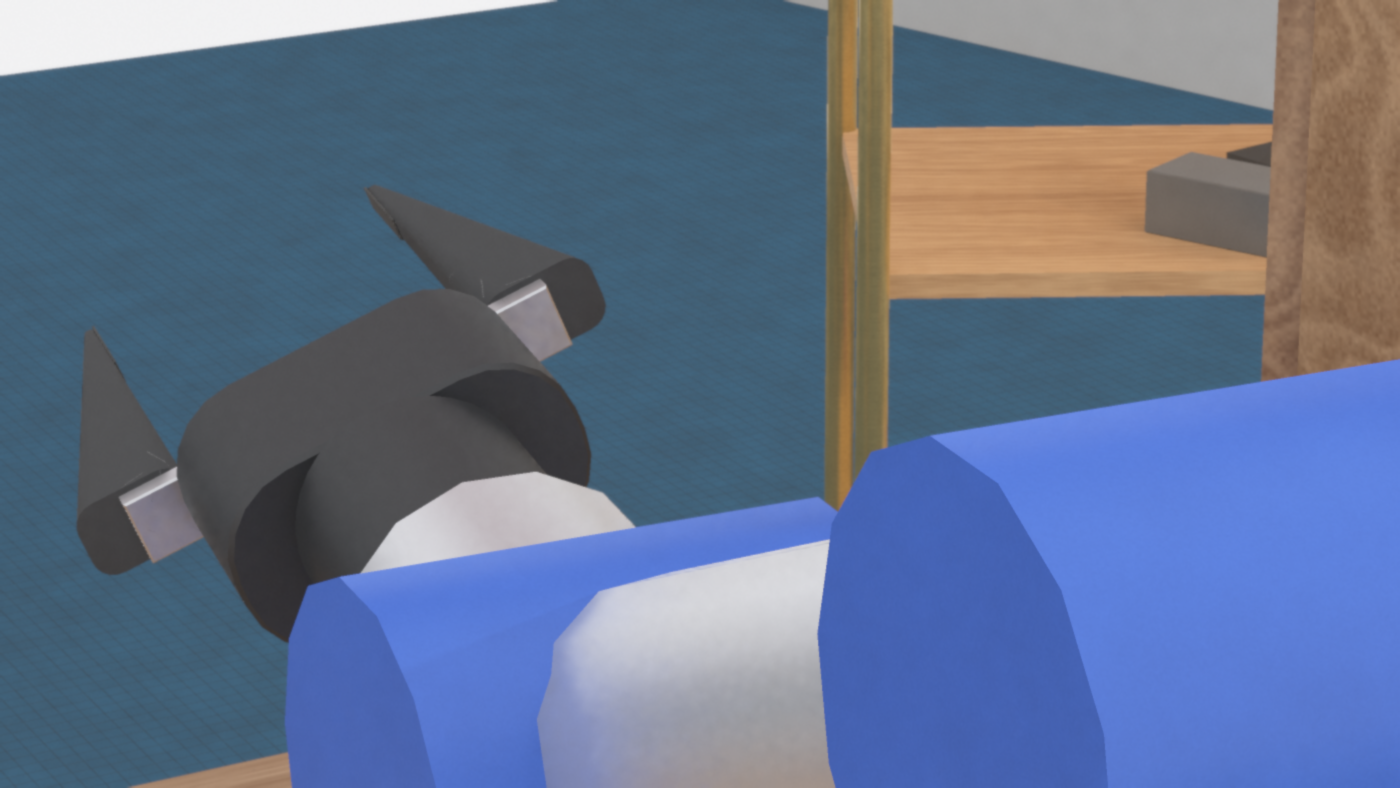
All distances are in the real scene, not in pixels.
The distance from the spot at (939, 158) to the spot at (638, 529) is 1.6 m.
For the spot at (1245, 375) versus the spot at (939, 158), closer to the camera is the spot at (939, 158).
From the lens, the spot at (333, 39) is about 5.5 m away.
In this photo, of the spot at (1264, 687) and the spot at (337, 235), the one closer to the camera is the spot at (1264, 687).
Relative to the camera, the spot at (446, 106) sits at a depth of 5.1 m.
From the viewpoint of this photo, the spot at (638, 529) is 0.8 m away.
